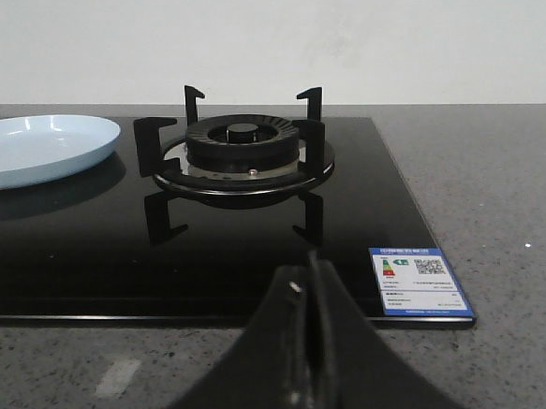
Would the gripper still be short of the blue-edged label at (419, 283) after advancing 6cm in the direction it points?
Yes
In which direction and by how much should the end effector translate sideways to align with the blue-edged label at (419, 283)?
Right by 6.6cm
